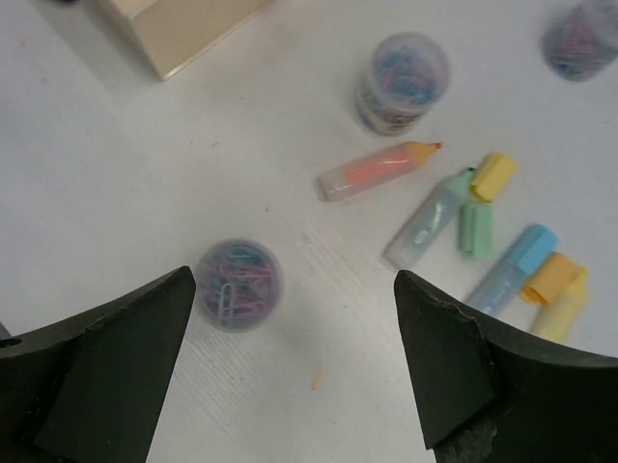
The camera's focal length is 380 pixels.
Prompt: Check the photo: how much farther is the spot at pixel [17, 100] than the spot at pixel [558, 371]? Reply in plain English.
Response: The additional distance from the camera to the spot at pixel [17, 100], beyond the spot at pixel [558, 371], is 9.3 in.

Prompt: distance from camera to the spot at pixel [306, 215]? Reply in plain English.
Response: The range from the camera to the spot at pixel [306, 215] is 11.8 in.

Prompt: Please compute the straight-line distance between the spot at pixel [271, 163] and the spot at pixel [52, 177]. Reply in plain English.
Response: As the crow flies, the spot at pixel [271, 163] to the spot at pixel [52, 177] is 6.6 in.

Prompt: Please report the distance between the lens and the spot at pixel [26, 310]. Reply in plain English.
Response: The z-distance from the camera to the spot at pixel [26, 310] is 10.7 in.

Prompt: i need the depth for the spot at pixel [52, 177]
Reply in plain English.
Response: Judging by eye, the spot at pixel [52, 177] is 11.2 in from the camera.

